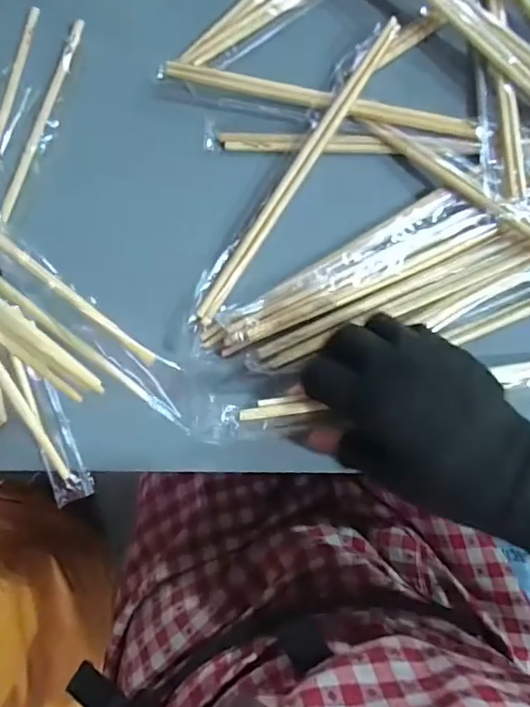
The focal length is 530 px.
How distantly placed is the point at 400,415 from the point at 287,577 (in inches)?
7.57

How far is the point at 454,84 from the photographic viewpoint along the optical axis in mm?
373

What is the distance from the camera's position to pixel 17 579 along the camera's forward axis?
0.56 meters

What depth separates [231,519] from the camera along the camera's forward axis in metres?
0.45

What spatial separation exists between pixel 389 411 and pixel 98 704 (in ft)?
1.09

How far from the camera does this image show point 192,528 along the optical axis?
1.396 feet

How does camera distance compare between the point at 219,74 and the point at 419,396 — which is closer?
the point at 419,396

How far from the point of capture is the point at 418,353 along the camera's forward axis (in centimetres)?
27.7

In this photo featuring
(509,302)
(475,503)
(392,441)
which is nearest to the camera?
(475,503)

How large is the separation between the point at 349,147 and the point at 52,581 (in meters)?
0.57

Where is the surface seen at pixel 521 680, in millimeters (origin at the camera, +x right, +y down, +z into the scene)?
(135, 172, 276)

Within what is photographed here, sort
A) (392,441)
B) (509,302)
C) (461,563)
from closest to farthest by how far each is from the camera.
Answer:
1. (392,441)
2. (509,302)
3. (461,563)

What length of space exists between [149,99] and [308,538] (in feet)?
1.14

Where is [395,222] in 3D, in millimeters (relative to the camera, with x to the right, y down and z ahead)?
(88, -88, 355)

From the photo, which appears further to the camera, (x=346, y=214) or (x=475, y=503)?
(x=346, y=214)

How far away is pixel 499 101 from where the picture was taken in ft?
1.15

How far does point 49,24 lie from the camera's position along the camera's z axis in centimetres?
38.7

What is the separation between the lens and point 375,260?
0.35 meters

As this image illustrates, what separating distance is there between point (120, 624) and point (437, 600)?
25.3 centimetres

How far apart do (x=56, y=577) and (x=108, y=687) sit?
253mm

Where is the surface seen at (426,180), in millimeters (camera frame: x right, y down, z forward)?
(112, -120, 365)

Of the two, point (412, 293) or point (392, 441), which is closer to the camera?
point (392, 441)

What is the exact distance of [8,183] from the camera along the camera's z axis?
0.37 m
